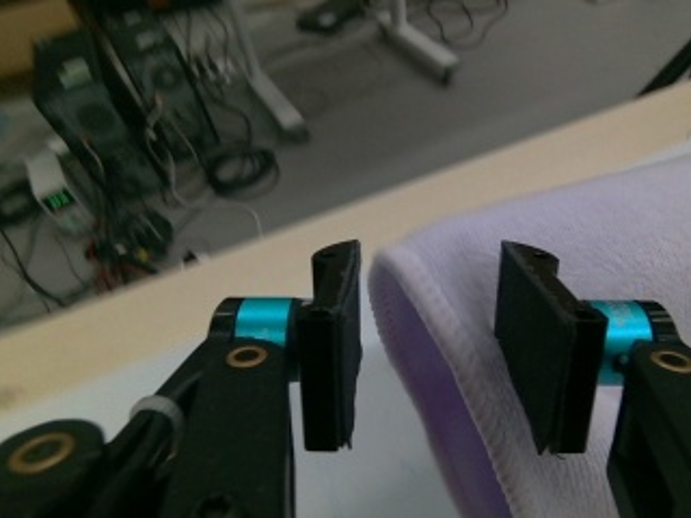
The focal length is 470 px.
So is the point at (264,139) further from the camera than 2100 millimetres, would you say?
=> No.
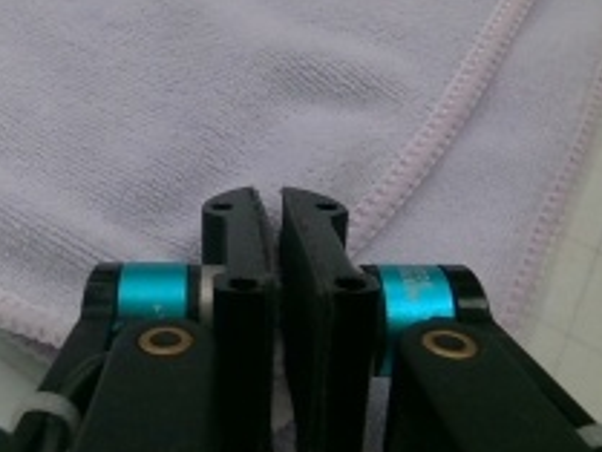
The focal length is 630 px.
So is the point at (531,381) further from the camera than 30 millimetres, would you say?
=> Yes.
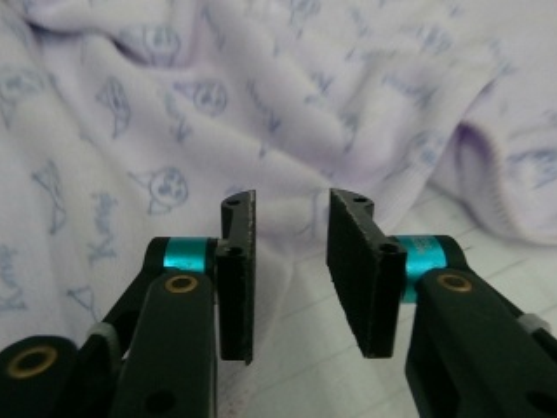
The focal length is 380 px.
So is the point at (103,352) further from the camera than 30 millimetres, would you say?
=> Yes.
